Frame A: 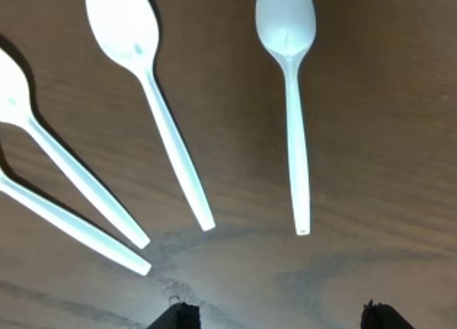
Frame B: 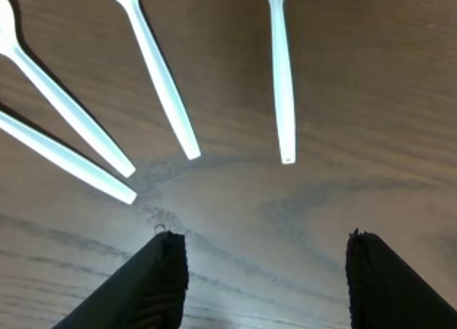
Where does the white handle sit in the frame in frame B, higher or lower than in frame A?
higher
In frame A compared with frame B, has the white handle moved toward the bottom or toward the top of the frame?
toward the bottom
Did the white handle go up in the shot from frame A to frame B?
yes
